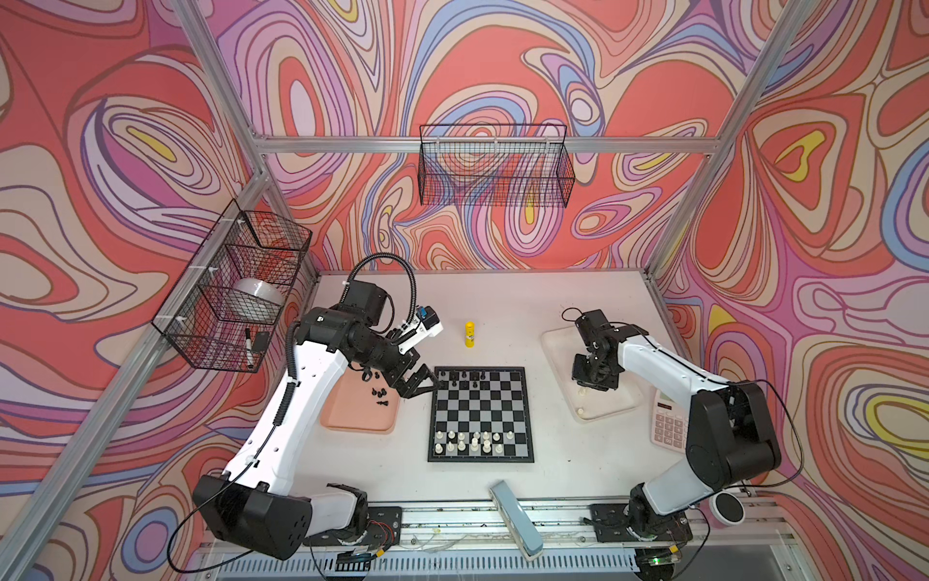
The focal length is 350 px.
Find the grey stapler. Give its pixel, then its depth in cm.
(523, 531), 69.5 cm
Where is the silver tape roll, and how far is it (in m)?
(260, 289), 0.753 m
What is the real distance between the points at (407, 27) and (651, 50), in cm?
54.2
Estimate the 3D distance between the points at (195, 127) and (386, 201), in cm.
46.6
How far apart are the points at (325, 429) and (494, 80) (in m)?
0.94
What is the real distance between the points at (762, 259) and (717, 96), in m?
0.41
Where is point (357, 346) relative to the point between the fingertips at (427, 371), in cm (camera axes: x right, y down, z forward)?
-8.1, -7.1, -19.3
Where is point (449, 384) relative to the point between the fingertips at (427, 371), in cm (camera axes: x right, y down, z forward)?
3.2, 7.7, 22.9
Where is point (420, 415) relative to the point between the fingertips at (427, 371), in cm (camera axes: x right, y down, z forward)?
-4.1, 15.2, 20.3
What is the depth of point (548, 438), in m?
0.88
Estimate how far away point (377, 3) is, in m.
0.73
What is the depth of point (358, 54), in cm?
79.4
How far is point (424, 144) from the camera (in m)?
0.90
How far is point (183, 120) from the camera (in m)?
0.71
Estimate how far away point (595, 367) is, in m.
0.76
